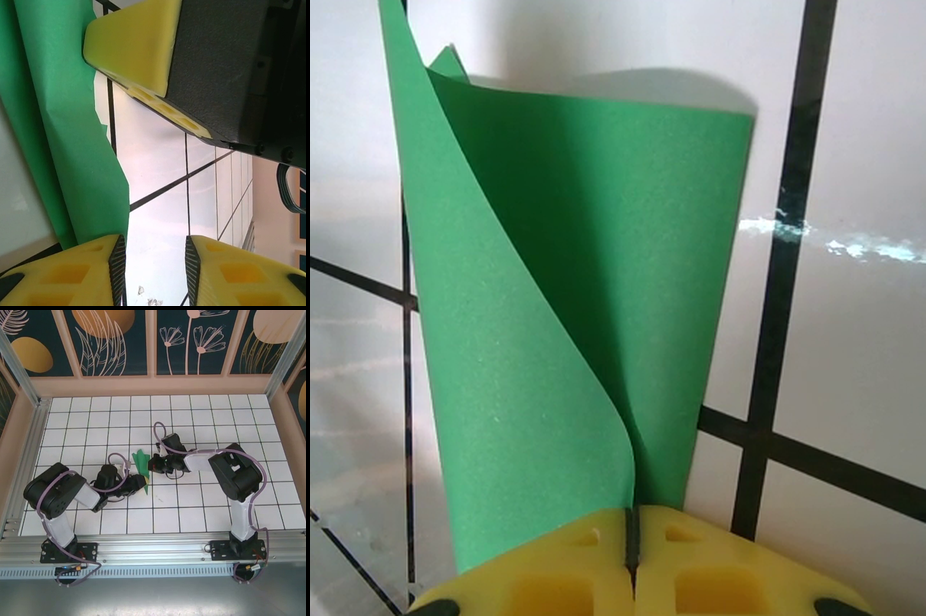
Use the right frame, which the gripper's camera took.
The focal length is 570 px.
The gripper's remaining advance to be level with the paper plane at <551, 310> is 1.4 centimetres.
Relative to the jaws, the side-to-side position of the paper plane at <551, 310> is 1.3 centimetres to the left.
